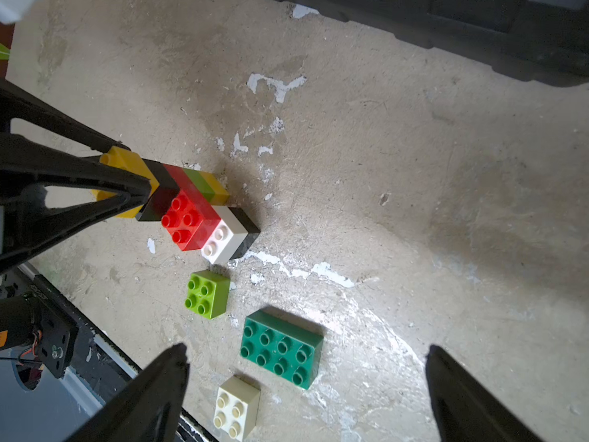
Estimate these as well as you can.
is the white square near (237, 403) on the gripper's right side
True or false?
False.
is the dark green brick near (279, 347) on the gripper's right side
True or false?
False.
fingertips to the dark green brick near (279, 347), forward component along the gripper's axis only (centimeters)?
7.8 cm.
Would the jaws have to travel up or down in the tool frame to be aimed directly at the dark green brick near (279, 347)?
Down.
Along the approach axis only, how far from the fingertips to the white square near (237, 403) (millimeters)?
71 mm.
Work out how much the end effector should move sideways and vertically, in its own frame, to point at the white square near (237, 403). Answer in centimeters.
5.5 cm left, 15.0 cm down.
